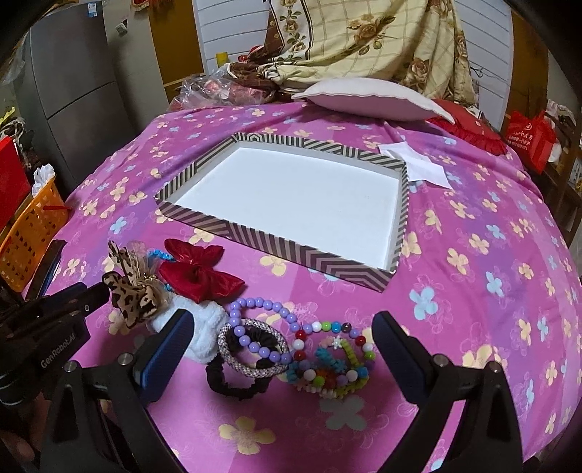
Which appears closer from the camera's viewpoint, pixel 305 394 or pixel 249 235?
pixel 305 394

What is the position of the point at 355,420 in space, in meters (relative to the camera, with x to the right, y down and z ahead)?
(0.061, 0.140, 0.135)

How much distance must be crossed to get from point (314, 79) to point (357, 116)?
331 millimetres

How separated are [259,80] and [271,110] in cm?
27.9

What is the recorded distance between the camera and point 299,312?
0.205m

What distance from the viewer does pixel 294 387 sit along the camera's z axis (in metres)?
0.160

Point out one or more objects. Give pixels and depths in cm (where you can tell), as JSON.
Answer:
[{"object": "pink flowered cloth", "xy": [473, 291]}, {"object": "striped shallow cardboard box", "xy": [291, 251], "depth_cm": 22.3}, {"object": "purple bead bracelet", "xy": [254, 310]}]

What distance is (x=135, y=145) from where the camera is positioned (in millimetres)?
566

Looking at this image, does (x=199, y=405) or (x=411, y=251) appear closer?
(x=199, y=405)

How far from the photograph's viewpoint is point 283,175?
34.3 centimetres

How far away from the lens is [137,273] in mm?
202

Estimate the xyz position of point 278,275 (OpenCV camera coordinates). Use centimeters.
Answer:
(-0.2, 2.8, 23.2)

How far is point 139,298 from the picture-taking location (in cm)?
15.7

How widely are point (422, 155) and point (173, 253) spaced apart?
1.639ft

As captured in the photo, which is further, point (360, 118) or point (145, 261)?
point (360, 118)

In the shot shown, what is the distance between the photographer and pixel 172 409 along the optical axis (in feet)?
0.480

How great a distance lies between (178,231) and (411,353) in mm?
301

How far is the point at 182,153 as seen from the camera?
16.20 inches
